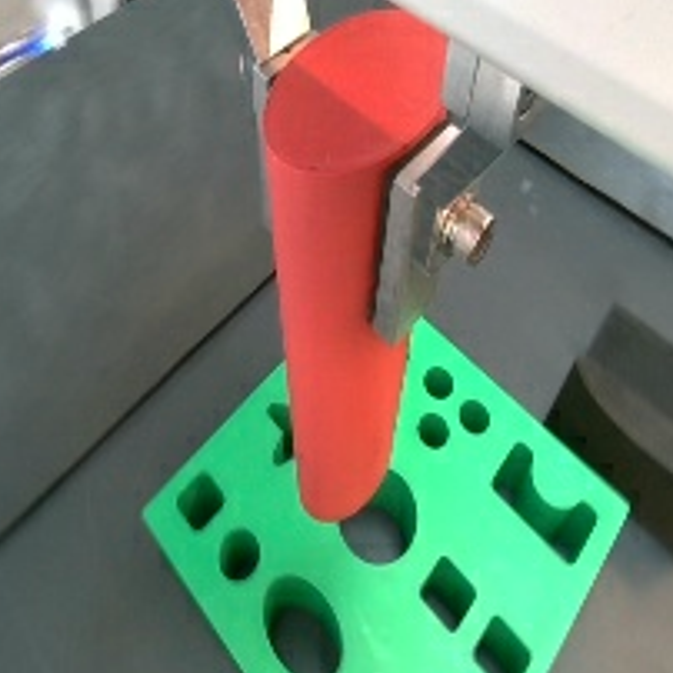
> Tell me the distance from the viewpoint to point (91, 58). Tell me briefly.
Roughly 0.414m.
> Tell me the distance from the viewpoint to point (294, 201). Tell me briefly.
Roughly 0.126m.
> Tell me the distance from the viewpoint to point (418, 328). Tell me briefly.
Roughly 0.416m.
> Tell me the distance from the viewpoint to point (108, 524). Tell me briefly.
Roughly 0.384m.
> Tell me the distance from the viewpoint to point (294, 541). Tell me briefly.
Roughly 0.332m.
